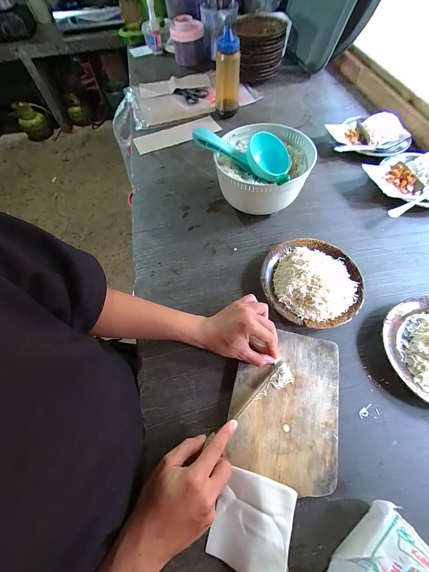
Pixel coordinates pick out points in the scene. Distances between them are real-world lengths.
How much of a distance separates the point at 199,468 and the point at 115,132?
1.68 metres

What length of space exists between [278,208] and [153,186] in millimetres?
343

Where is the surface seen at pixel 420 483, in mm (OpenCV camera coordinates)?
(282, 269, 309)

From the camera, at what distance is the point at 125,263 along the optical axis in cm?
170.8

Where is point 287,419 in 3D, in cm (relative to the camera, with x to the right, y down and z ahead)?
(11.1, 20.1, 34.1)

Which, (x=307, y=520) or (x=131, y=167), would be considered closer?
(x=307, y=520)

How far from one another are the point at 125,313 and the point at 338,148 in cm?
66.9

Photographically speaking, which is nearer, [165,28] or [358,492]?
[358,492]

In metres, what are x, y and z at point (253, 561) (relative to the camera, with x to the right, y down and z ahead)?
(0.047, 0.336, 0.276)

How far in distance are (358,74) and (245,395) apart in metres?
1.11

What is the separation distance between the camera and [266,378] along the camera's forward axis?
36.6cm

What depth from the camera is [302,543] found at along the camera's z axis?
291 mm

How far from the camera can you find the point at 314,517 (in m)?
0.30

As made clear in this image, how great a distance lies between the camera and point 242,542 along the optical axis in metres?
0.28

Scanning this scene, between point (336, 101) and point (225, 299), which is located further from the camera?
point (336, 101)

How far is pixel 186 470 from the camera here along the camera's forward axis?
0.26 metres

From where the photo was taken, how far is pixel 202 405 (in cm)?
36.6

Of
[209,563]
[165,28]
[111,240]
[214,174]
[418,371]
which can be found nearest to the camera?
[209,563]

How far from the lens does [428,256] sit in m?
0.47

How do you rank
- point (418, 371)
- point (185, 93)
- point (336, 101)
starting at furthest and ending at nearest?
1. point (185, 93)
2. point (336, 101)
3. point (418, 371)

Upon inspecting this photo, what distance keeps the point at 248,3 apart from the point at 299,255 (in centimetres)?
136.7

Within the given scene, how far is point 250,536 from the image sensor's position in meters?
0.29

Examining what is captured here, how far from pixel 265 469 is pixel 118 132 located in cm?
170.4
